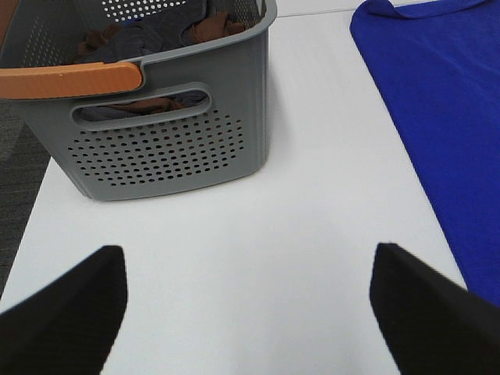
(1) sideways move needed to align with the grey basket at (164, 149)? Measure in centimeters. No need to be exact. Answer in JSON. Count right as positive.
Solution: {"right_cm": -8}
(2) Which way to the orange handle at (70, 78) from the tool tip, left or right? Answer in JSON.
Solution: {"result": "left"}
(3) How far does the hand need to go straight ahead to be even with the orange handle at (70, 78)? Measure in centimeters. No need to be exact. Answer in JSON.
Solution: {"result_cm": 20}
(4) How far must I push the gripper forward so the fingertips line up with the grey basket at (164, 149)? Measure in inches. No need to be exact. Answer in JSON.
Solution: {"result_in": 11}
